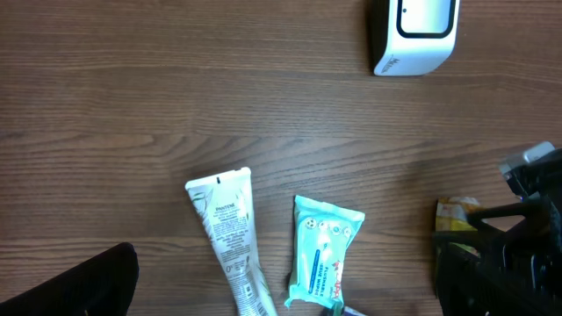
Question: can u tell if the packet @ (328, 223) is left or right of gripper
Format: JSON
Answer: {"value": "right"}

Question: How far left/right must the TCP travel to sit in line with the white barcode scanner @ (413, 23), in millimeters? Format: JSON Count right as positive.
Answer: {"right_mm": 155}

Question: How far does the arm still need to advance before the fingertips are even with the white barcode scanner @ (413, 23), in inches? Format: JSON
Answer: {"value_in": 11.9}

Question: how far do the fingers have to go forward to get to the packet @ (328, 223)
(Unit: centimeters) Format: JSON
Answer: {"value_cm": 20.2}

